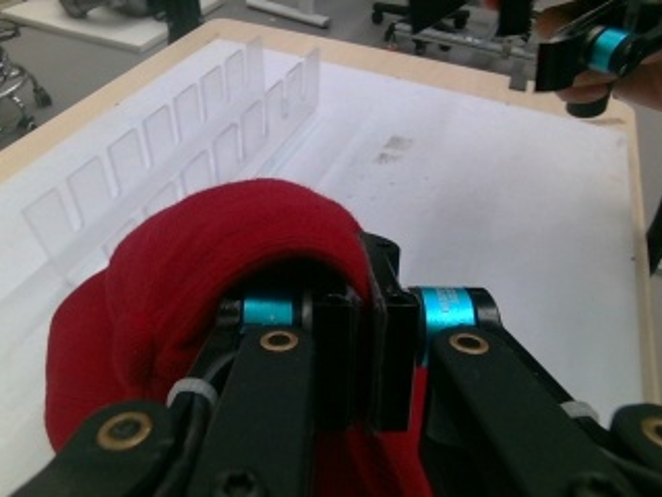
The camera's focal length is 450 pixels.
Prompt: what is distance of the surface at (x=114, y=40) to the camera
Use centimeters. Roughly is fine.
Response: 196 cm

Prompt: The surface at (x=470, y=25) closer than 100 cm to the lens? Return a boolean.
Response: false

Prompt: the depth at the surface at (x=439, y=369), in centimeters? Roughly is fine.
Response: 7 cm

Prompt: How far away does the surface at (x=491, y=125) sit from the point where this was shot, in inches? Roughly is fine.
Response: 19 in

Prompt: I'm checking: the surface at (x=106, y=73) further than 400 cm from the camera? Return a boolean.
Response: false

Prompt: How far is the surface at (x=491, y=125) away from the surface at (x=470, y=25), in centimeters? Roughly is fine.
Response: 211 cm

